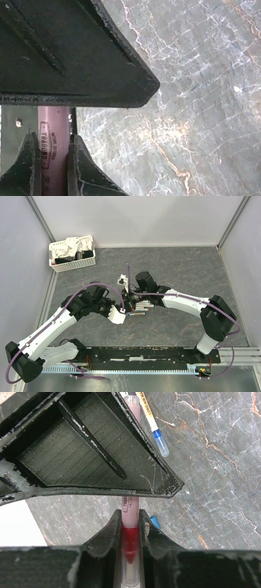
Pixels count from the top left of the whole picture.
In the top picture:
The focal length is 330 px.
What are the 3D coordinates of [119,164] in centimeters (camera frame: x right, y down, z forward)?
(-1.2, 6.3, 32.0)

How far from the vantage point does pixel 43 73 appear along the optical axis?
0.101 meters

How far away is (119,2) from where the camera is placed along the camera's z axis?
0.363m

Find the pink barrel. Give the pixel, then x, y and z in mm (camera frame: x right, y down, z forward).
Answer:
[53, 149], at (-27, 18, 112)

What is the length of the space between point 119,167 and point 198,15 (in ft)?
0.512

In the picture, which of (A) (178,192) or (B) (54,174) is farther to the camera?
(A) (178,192)

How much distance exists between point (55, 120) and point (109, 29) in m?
0.036

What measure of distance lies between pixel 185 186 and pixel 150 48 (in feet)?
0.432

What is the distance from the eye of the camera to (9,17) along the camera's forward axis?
91mm

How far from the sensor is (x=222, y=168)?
0.908 ft

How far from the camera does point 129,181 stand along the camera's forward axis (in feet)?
1.019

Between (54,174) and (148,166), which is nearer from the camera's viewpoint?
(54,174)

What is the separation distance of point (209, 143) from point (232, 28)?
98 millimetres

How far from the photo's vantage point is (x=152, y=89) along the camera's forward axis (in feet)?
0.408

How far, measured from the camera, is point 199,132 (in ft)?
0.956

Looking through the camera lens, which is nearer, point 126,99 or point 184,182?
point 126,99

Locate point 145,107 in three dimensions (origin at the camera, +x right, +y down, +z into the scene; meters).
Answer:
(0.012, 0.009, 0.320)

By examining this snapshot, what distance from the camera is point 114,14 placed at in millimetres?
364
